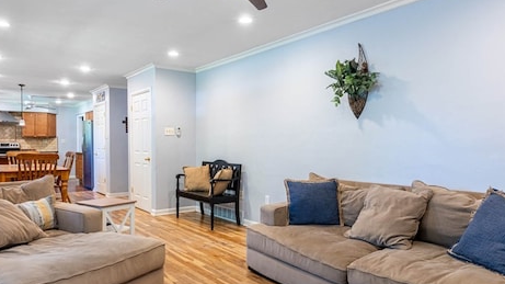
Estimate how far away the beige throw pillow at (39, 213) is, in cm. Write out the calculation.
Edges: (17, 205), (53, 197)
Real size ~ 30.4 cm
Size in the image = sqrt((53 - 17)**2 + (205 - 197)**2) = 37 px
Focal length ~ 350 px
Depth = focal length * real size / size in the image = 350 * 30.4 / 37 = 287.6 cm
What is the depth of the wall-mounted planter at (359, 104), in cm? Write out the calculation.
Edges: (357, 94), (357, 119)
Real size ~ 24.3 cm
Size in the image = 119 - 94 = 25 px
Depth = focal length * real size / size in the image = 350 * 24.3 / 25 = 340.2 cm
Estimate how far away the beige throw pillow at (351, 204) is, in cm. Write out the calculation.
Edges: (352, 186), (351, 225)
Real size ~ 35.8 cm
Size in the image = sqrt((352 - 351)**2 + (225 - 186)**2) = 39 px
Depth = focal length * real size / size in the image = 350 * 35.8 / 39 = 321.3 cm
